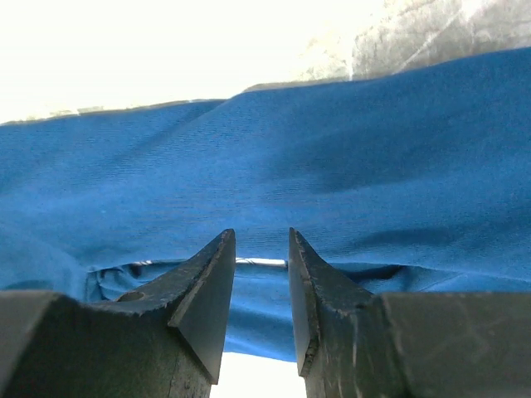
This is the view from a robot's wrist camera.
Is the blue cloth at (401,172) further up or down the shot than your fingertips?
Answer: up
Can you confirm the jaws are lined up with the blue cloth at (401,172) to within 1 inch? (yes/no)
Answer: no
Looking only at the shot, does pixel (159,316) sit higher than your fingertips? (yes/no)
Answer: no
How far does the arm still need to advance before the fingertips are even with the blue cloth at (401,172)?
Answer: 1.1 inches
